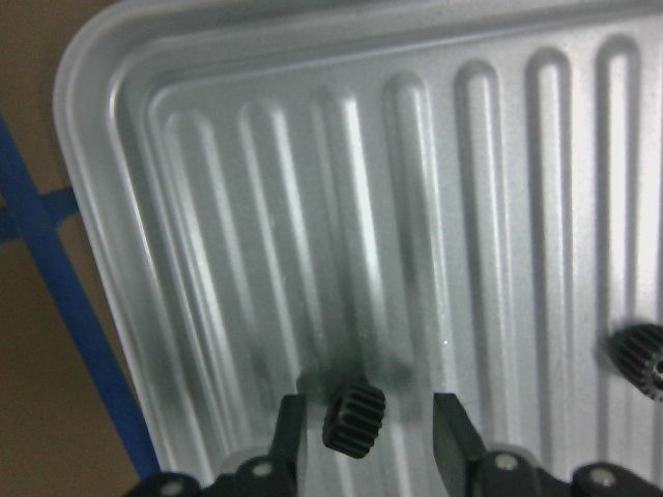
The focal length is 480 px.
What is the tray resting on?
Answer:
A brown surface with blue tape
Can you tell how far the small black bearing gear at (352, 419) is from the camera?
Answer:
146 millimetres.
Compare the point at (427, 295) with the point at (296, 436): which one is closer to the camera?
Answer:
The point at (296, 436).
Find the depth of the point at (646, 241).
Answer:
151 millimetres.
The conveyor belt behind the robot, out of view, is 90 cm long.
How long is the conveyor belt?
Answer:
90 cm
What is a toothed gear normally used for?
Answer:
Transmitting rotation between machine parts
For this photo, is the point at (260, 434) or the point at (374, 42) closer to the camera?
Answer:
The point at (374, 42).
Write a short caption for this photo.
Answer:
A robot gripper hovers over a ridged metallic tray holding small dark toothed parts.
